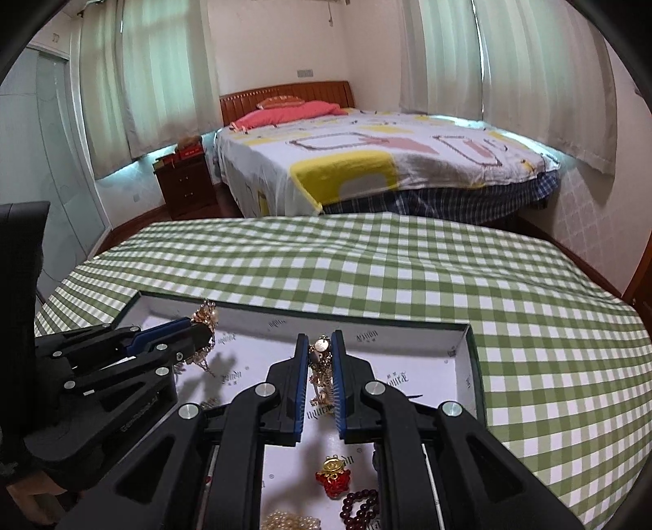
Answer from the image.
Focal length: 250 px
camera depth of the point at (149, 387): 83 mm
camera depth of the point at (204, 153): 1697 mm
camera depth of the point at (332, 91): 2075 mm
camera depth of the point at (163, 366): 109 mm
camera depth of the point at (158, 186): 1917 mm
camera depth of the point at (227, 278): 288 mm
